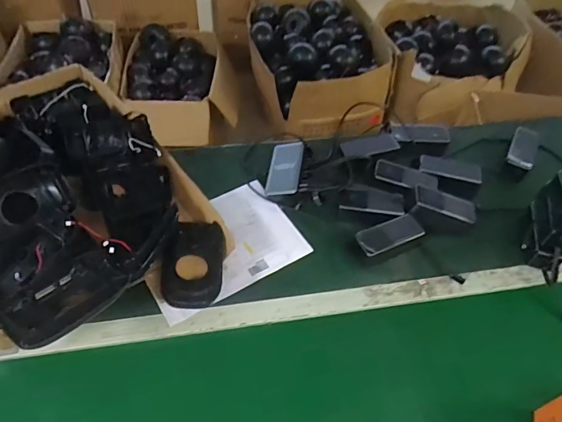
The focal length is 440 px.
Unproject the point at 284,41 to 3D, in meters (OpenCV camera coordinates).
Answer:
(0.015, -0.716, 1.864)

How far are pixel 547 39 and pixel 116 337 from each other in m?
2.057

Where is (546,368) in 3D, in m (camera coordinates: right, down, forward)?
(0.494, 0.293, 0.824)

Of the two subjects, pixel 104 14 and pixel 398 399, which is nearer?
pixel 398 399

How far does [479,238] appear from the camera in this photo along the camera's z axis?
86.2 centimetres

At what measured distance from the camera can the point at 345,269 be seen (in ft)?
2.716

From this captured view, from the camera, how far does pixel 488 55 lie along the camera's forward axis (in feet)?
6.174

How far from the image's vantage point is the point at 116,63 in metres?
1.715

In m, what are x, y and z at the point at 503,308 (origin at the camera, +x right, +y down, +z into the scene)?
(0.444, 0.194, 0.879)

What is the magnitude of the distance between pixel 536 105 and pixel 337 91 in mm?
681

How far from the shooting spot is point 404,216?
0.840 meters

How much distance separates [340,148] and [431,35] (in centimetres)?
120.5

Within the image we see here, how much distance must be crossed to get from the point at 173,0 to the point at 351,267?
5.617 ft

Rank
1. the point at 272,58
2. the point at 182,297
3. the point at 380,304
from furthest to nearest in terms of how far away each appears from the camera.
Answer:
the point at 272,58, the point at 380,304, the point at 182,297

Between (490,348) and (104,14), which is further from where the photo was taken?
(104,14)

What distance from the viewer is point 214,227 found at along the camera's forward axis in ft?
2.525

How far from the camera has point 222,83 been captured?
6.058 feet

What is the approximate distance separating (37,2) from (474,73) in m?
1.854

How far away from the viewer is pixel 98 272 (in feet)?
2.174

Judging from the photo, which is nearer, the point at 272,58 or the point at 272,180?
the point at 272,180

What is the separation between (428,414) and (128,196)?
1.975 ft

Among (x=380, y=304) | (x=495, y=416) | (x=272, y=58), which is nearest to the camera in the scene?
(x=380, y=304)

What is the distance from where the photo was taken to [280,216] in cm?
88.2
